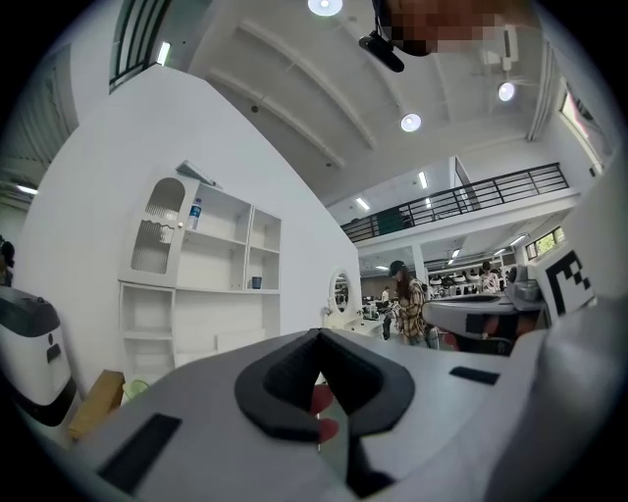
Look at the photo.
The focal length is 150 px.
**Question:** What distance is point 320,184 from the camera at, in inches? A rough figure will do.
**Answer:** Around 235 inches

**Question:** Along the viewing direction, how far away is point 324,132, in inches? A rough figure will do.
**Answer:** Around 171 inches

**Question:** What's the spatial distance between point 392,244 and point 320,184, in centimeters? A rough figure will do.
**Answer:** Around 382 centimeters

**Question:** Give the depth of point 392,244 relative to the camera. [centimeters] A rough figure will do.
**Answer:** Around 428 centimeters

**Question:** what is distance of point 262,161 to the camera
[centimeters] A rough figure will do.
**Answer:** Around 149 centimeters

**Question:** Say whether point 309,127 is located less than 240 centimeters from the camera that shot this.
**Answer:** No

